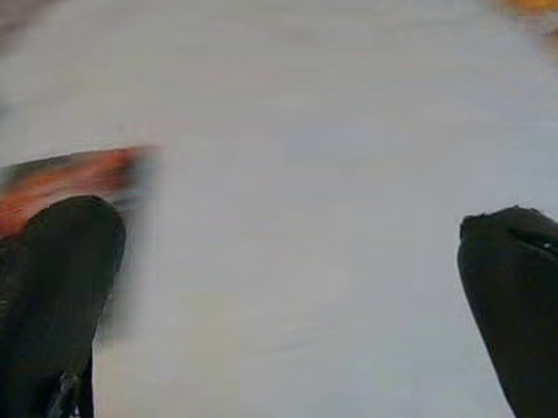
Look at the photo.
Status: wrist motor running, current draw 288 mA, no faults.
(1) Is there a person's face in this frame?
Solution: No, there's no face in view.
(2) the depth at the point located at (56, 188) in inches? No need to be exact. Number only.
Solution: 19
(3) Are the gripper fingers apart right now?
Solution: Yes, wide apart.
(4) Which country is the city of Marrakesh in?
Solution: Marrakesh is in Morocco.
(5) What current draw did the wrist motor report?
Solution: It reported 288 mA.
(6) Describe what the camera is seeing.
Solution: Two dark gripper fingers are over a pale, blurry surface, with a red-orange and black object by the left finger and a bit of something orange in the top right corner.
